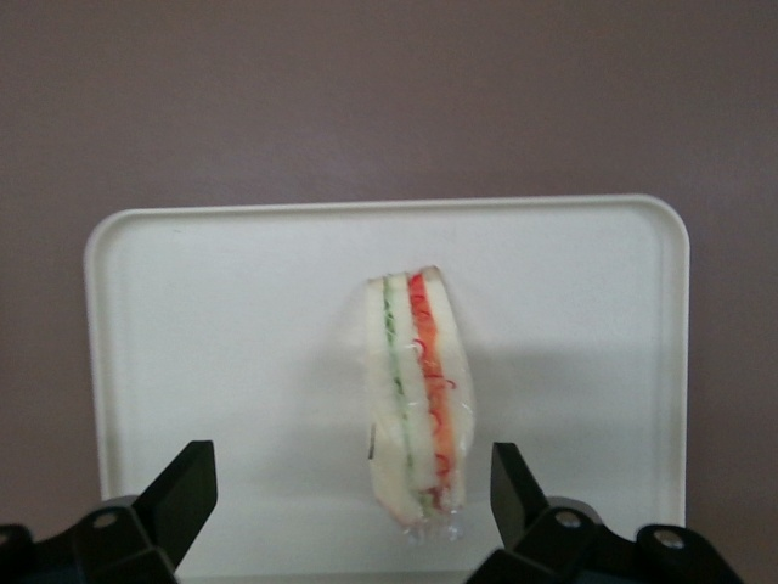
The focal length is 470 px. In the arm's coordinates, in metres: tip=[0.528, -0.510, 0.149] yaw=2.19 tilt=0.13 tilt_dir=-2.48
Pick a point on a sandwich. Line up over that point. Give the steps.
Sandwich: pixel (413, 408)
Where the gripper would land: (370, 388)
Offset right in the picture ≈ 0.023 m
Offset up in the picture ≈ -0.008 m
Picture right, in the arm's axes = (cos(yaw), sin(yaw)) = (cos(2.19), sin(2.19)) = (-0.580, 0.814)
Picture up, in the arm's axes = (-sin(yaw), cos(yaw)) = (-0.814, -0.580)
Move = offset right × picture right + offset up × picture up = 0.023 × (-0.580, 0.814) + (-0.008) × (-0.814, -0.580) = (-0.007, 0.023) m
Goal = tip + move = (0.528, -0.510) + (-0.007, 0.023) = (0.521, -0.487) m
Length of the move = √((-0.007)² + 0.023²) = 0.024 m
Lined up to begin with (within 0.02 m)? 0.024 ≥ 0.02, so no
